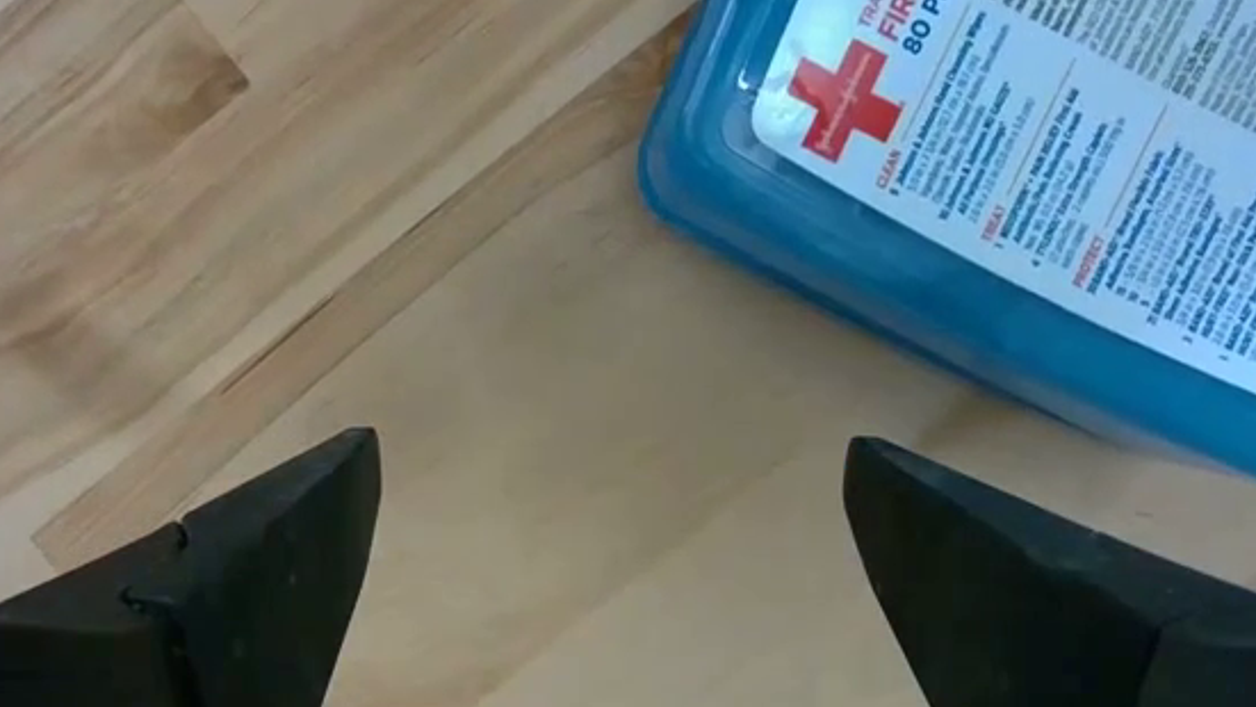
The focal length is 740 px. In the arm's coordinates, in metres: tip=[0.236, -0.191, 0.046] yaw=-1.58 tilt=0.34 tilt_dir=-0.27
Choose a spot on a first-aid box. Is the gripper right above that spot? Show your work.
First-aid box: pixel (965, 135)
Going straight down, the gripper lands at: (583, 427)
Error right in the picture ≈ 0.056 m
Error up in the picture ≈ 0.052 m
Picture right, in the arm's axes = (cos(yaw), sin(yaw)) = (cos(-1.58), sin(-1.58)) = (-0.009, -1.000)
Picture up, in the arm's axes = (-sin(yaw), cos(yaw)) = (1.000, -0.009)
Move = error right · picture right + error up · picture up = 0.056 · (-0.009, -1.000) + 0.052 · (1.000, -0.009) = (0.051, -0.056) m
Goal = tip + move = (0.236, -0.191) + (0.051, -0.056) = (0.287, -0.247) m
Length of the move = √(0.051² + (-0.056)²) = 0.076 m
Lined up (within 0.02 m)? 0.076 ≥ 0.02, so no
